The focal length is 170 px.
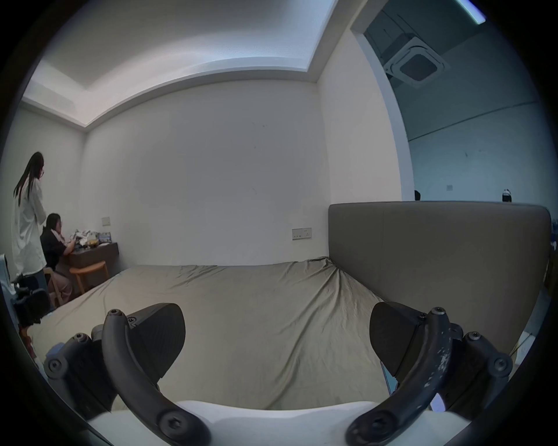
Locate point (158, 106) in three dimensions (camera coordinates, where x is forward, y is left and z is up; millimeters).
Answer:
(1153, 1308, 1271)

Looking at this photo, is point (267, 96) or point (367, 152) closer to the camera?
point (367, 152)

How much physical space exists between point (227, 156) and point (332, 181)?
0.95 m

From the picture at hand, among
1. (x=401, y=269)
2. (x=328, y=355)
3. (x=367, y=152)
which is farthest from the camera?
(x=367, y=152)

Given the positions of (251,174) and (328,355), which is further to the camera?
(251,174)

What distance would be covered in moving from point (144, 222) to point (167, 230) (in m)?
0.30

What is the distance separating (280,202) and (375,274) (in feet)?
3.06

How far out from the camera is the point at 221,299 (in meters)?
0.84

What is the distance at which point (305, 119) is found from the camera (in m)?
1.36

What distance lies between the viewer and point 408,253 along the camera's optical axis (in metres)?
0.53

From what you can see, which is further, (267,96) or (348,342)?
(267,96)

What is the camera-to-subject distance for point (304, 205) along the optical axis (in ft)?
4.67

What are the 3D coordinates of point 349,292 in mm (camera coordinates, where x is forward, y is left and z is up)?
(826, -399, -390)

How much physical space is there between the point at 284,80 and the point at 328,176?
114.8 centimetres

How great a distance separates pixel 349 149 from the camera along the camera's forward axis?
1.04 meters

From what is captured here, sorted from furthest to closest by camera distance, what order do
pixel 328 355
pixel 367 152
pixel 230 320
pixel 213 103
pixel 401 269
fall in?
1. pixel 213 103
2. pixel 367 152
3. pixel 230 320
4. pixel 401 269
5. pixel 328 355

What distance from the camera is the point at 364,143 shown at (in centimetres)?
85.7

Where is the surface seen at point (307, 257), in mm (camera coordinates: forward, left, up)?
(1466, -259, -314)

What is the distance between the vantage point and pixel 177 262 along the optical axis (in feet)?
4.37

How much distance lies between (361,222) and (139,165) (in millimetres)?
1990

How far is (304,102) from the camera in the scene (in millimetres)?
1343

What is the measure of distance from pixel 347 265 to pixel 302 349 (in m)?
0.74

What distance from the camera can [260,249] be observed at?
1412mm
